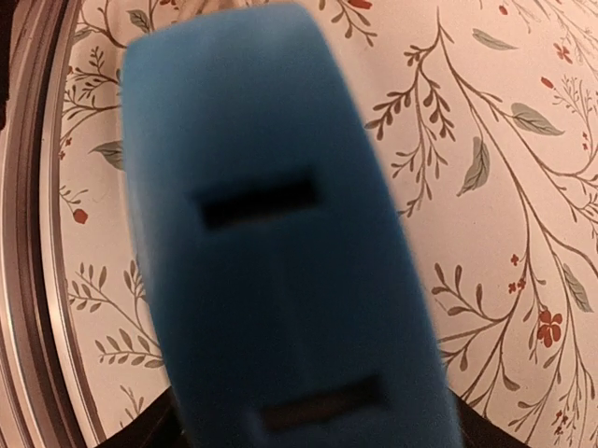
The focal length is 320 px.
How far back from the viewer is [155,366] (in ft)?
0.323

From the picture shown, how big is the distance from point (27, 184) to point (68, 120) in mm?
49

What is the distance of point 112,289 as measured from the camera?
10.4cm

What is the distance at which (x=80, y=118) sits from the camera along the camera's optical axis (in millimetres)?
119

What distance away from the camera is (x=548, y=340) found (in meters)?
0.094

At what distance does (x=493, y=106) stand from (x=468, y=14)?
58 mm

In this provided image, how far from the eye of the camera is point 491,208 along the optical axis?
105 millimetres

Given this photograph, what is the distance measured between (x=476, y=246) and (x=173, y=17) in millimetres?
169

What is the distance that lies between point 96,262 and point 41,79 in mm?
130

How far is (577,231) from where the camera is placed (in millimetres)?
101

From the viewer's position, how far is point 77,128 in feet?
0.387

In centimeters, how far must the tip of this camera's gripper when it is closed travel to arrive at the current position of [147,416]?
5.0

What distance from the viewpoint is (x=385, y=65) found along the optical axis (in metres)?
0.117

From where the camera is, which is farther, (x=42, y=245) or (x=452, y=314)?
(x=42, y=245)

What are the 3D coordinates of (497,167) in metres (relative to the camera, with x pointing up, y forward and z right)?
(0.021, 0.107, 0.077)

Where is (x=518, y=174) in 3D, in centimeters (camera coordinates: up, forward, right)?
(1.9, 10.7, 8.7)

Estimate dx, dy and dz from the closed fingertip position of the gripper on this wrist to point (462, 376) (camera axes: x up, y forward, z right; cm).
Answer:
(-0.2, 0.1, 5.6)

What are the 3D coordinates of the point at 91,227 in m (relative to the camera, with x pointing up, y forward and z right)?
(-0.002, 0.109, -0.084)

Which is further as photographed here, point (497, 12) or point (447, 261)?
point (497, 12)

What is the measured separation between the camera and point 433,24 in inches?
4.76

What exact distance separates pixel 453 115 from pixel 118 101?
0.142m

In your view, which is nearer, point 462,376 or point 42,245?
point 462,376

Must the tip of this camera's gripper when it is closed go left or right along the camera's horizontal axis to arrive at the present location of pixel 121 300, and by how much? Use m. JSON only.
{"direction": "left", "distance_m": 0.067}

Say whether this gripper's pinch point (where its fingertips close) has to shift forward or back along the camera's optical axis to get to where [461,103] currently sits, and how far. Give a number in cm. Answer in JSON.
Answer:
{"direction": "forward", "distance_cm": 2.0}
